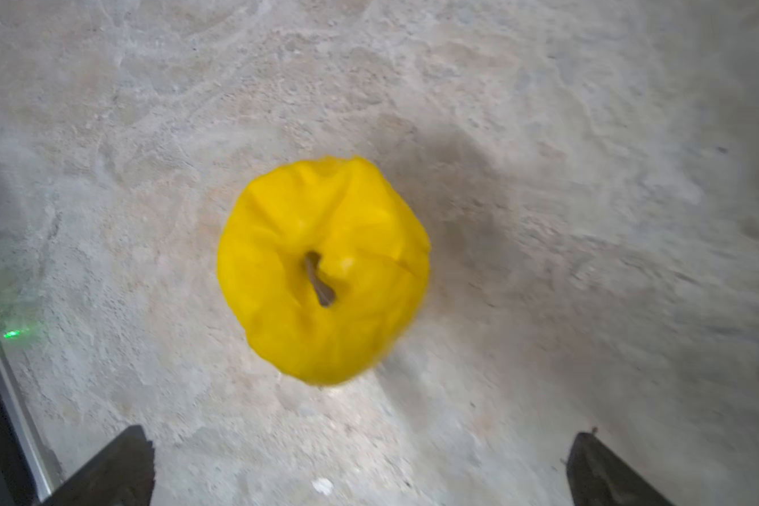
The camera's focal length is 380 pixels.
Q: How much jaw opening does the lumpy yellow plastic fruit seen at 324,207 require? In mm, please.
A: 59
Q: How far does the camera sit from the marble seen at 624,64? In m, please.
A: 0.142
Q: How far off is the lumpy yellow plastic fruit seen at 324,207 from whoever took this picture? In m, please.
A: 0.110
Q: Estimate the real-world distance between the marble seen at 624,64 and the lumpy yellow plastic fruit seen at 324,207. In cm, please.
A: 12.3
